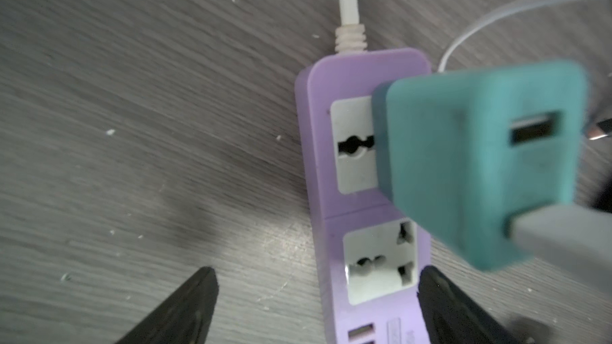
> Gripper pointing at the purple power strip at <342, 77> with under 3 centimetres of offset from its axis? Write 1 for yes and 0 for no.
0
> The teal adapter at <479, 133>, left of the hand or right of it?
Hmm, right.
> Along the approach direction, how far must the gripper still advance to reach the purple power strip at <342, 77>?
About 1.8 centimetres along the axis.
